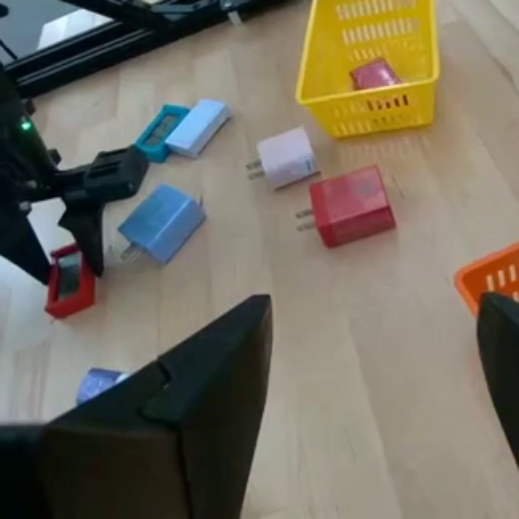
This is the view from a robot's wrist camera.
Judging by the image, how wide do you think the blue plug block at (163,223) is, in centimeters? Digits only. 4.9
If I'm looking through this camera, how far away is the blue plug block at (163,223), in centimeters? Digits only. 41.3
